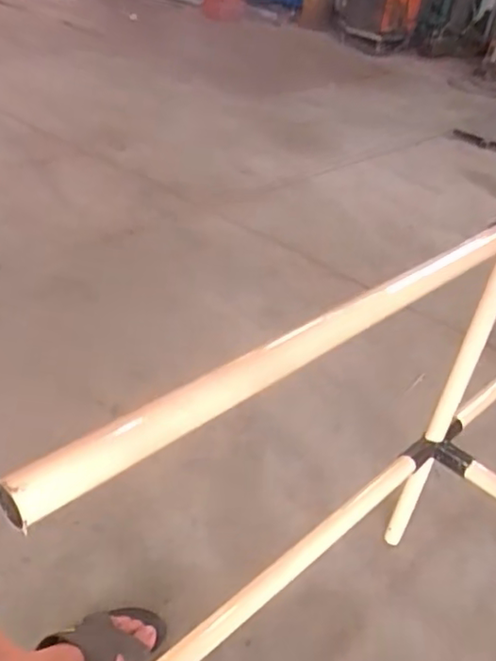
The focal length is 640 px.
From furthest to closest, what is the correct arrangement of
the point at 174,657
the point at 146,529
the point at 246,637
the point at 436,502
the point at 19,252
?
the point at 19,252, the point at 436,502, the point at 146,529, the point at 246,637, the point at 174,657

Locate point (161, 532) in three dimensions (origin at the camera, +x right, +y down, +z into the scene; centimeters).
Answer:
(-13.5, 31.6, 97.5)

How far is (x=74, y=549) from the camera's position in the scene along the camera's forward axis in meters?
0.883

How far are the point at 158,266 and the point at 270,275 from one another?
0.352 metres

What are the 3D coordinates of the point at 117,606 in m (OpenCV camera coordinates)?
(-0.180, 0.381, 0.852)

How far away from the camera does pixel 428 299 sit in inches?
66.14

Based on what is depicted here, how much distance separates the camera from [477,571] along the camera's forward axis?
3.257ft

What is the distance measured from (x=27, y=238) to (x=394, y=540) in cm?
118.0

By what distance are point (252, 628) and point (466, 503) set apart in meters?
0.449

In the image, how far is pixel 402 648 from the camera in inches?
34.47

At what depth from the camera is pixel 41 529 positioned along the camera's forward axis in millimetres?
865

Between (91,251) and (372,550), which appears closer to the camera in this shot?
(372,550)

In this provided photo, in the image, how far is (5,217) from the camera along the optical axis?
168.5 cm

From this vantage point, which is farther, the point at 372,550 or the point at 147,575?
the point at 372,550

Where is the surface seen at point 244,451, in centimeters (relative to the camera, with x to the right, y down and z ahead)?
(-0.6, 21.8, 112.9)

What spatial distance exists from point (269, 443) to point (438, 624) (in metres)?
0.411

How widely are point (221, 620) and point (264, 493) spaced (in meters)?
0.463

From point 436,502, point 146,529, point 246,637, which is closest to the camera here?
point 246,637

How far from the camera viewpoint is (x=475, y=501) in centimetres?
107.3

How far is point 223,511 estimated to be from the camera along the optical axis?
1.045m

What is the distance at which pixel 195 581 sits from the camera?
0.936 metres

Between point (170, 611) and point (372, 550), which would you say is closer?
point (170, 611)

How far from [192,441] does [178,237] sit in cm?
95.4
